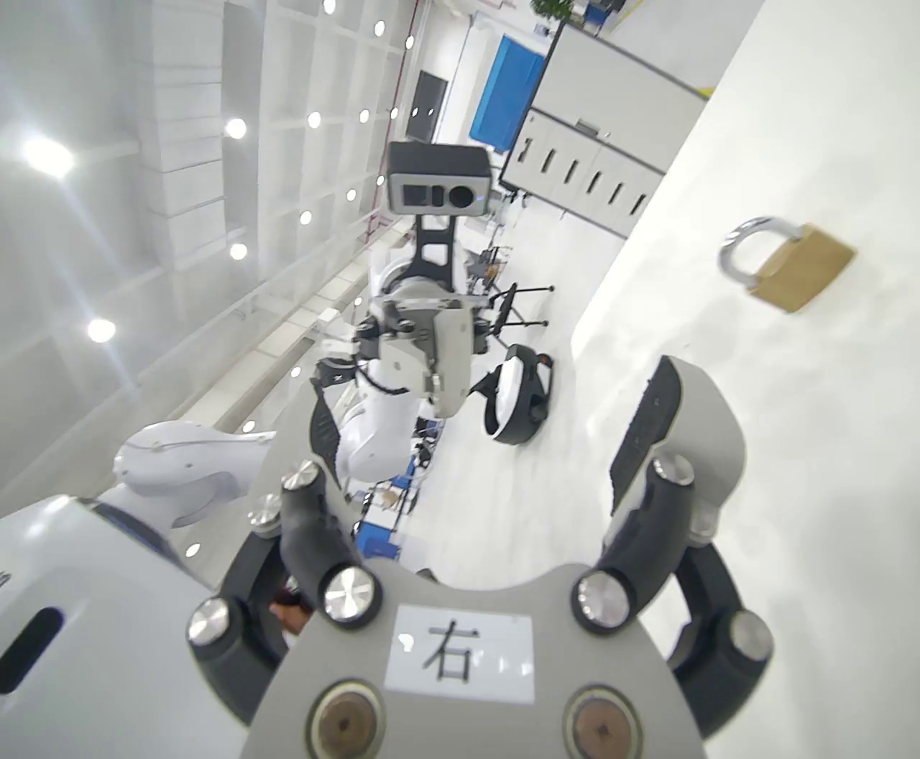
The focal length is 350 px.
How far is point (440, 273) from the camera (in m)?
0.291
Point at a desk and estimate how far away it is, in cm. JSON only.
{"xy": [826, 447], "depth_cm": 14.9}
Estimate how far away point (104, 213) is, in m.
2.624
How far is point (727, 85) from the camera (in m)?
0.328
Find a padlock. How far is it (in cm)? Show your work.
Pixel: (790, 266)
Edges: (759, 300), (803, 225)
Size in the image = sqrt((803 - 759)**2 + (300 - 225)**2) = 87 px
Real size ~ 4.2 cm
Distance from the camera = focal length * real size / size in the image = 350 * 4.2 / 87 = 16.9 cm
